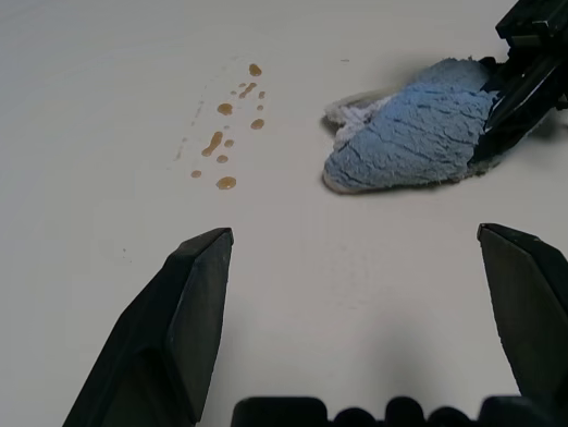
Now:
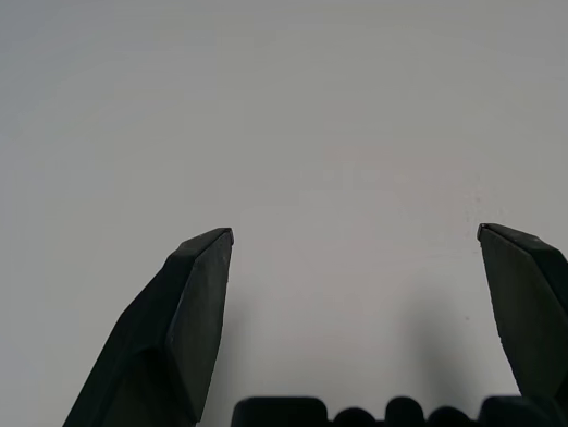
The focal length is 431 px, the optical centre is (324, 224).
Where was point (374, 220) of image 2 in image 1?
[275, 251]
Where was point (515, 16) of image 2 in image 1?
[399, 34]
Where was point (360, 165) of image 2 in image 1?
[258, 193]
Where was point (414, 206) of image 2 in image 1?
[313, 232]
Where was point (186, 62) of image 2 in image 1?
[65, 91]
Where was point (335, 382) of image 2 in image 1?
out of view
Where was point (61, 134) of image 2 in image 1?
out of view
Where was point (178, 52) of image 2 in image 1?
[55, 80]
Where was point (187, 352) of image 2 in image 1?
on the gripper
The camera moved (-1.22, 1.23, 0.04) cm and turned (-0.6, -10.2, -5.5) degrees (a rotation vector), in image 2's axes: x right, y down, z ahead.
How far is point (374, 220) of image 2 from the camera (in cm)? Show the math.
Match in image 1: (275, 251)
Lens distortion: small
Corrected for the turn = (275, 251) rotated by (0.6, 10.2, 5.5) degrees = (350, 245)
Shift in y = 245 - 220 = 25 px
Pixels from centre = 245 - 224 = 21 px
Depth = (focal length × move down - pixels from centre × move ahead) / shift = (431 × 1.23 - 21 × 0.04) / 25 = (530.13 - 0.84) / 25 = 529.29 / 25 = 21.2 cm
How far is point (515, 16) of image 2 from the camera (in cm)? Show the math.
Match in image 1: (399, 34)
Lens distortion: small
Corrected for the turn = (399, 34) rotated by (0.6, 10.2, 5.5) degrees = (502, 31)
Shift in y = 31 - 16 = 15 px
Pixels from centre = 31 - 224 = -193 px
Depth = (focal length × move down - pixels from centre × move ahead) / shift = (431 × 1.23 - (-193) × 0.04) / 15 = (530.13 - (-7.72)) / 15 = 537.85 / 15 = 35.9 cm
